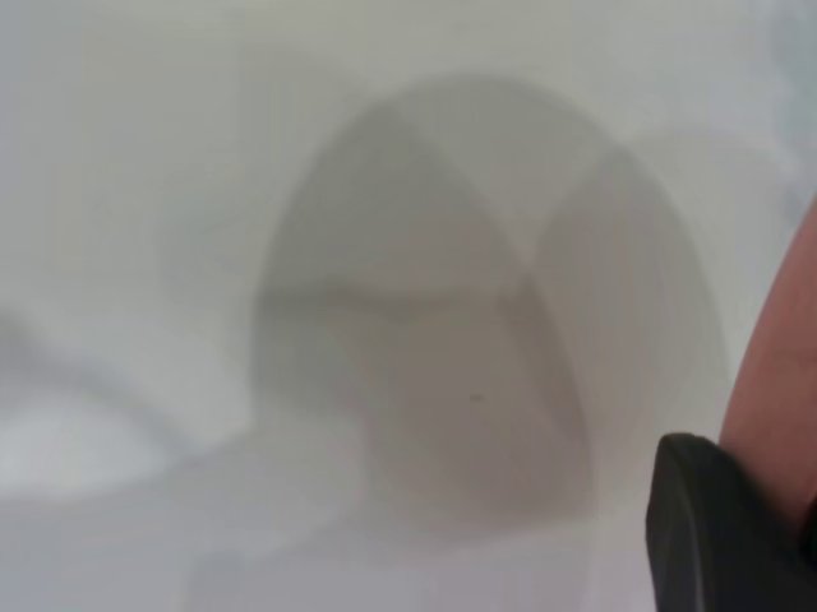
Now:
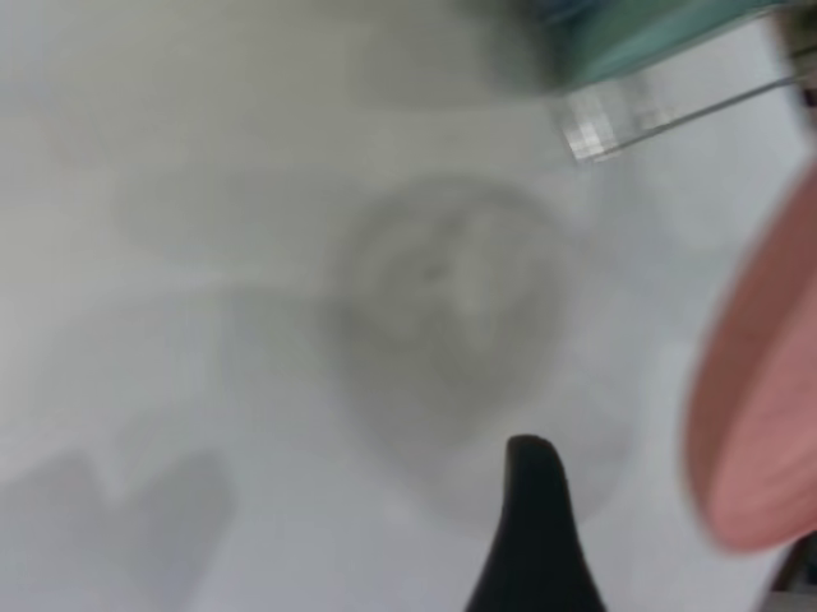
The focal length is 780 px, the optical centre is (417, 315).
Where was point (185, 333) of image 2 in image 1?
[634, 459]
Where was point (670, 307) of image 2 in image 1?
out of view
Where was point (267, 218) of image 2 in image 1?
[702, 382]
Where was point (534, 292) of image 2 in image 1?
out of view
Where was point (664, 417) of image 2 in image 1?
out of view
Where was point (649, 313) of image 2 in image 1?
out of view
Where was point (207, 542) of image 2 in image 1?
out of view
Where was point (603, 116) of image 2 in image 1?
out of view
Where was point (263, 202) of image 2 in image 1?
[703, 367]
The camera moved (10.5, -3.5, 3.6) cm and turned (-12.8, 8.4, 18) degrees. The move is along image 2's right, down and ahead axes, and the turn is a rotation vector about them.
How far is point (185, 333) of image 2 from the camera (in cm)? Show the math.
Match in image 1: (634, 459)
Lens distortion: small
Without the rotation = (634, 459) rotated by (12.8, -8.4, -18) degrees = (521, 230)
Parallax in x = 521 − 185 = 336 px
Pixels from centre = 521 − 417 = 104 px
Depth = (focal length × move right − pixels from centre × move ahead) / parallax = (780 × 10.5 − 104 × 3.6) / 336 = (8190 − 374.4) / 336 = 7815.6 / 336 = 23.3 cm
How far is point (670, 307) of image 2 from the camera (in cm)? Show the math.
Match in image 1: out of view, so can't triangulate
Depth by eye ≈ 44.7 cm
